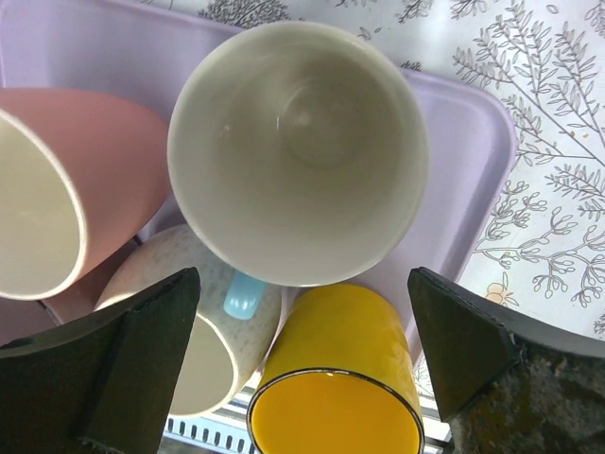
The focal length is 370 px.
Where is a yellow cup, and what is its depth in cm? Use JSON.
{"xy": [337, 392], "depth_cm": 21.7}
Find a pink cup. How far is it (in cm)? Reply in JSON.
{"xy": [85, 172], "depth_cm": 13.5}
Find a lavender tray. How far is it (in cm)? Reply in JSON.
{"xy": [133, 51], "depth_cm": 20.7}
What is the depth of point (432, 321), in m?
0.123
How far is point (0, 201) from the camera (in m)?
0.170
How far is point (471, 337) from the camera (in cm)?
9.5
